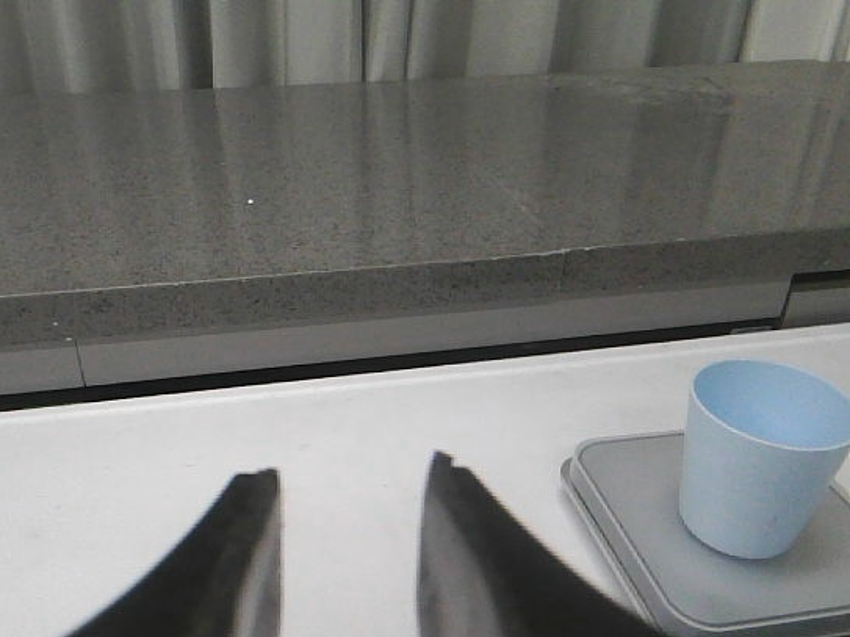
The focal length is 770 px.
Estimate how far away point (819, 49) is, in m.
1.203
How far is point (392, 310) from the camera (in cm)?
59.9
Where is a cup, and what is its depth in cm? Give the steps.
Pixel: (767, 426)
Edge pixels: (751, 557), (777, 363)
Span in pixels = √((777 - 751)² + (557 - 363)²) = 196 px
Physical span ≈ 10.1 cm
Depth = focal length · physical span / span in pixels = 770 · 10.1 / 196 = 39.7 cm
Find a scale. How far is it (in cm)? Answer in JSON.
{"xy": [772, 619], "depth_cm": 37.3}
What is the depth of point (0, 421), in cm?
57.2
